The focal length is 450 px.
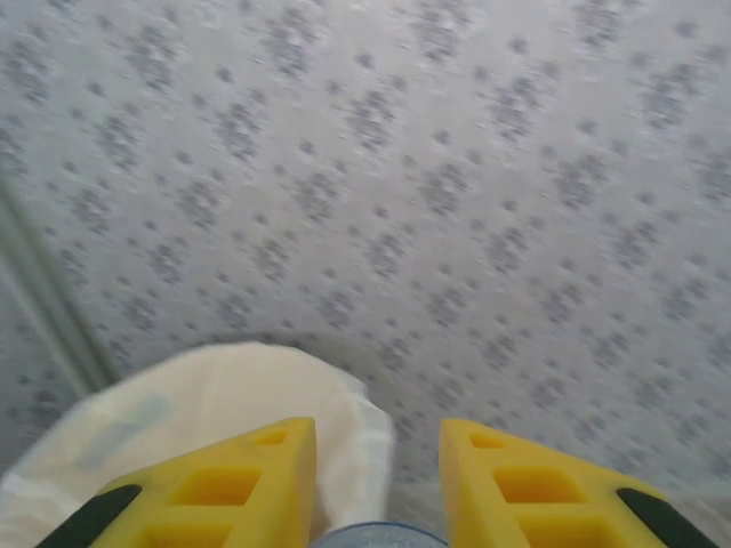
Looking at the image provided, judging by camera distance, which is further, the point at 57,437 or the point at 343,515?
the point at 57,437

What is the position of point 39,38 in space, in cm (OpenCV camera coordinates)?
(-27.0, -19.2, 36.1)

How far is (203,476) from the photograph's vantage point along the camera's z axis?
7.0cm

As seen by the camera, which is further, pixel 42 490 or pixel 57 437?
pixel 57 437

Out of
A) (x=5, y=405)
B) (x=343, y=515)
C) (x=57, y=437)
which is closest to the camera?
(x=343, y=515)

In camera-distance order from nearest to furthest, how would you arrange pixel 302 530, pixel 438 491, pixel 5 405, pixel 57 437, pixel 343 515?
1. pixel 302 530
2. pixel 343 515
3. pixel 57 437
4. pixel 5 405
5. pixel 438 491

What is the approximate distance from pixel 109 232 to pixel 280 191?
0.193 meters

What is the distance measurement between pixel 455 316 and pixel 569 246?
0.133m

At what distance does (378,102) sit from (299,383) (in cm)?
25.5

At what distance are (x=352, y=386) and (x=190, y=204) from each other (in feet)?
0.762

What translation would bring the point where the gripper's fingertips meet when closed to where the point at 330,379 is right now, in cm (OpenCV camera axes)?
(-3.6, 5.6, 29.4)

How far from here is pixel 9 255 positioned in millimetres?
445

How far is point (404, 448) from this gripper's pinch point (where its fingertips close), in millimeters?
543

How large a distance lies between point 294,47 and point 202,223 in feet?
0.620

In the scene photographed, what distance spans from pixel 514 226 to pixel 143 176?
35.0 cm

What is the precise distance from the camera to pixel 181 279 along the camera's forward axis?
0.480 m

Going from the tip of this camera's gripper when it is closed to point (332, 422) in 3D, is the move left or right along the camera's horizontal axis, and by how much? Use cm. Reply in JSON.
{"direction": "left", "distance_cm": 3.3}

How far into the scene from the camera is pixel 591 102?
1.144 feet

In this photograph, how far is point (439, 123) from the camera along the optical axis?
369 millimetres

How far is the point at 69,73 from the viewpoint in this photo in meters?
0.374

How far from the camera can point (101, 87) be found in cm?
37.7

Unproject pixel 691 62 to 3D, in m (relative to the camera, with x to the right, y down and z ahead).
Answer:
(0.237, -0.157, 0.327)

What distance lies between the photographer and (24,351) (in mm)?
473

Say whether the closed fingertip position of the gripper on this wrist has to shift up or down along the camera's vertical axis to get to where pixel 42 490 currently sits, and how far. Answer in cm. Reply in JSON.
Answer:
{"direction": "down", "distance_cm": 12.9}

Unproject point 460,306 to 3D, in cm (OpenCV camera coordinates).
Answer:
(9.3, 3.3, 46.5)

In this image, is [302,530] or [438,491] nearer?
[302,530]

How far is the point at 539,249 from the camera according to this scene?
1.383 ft
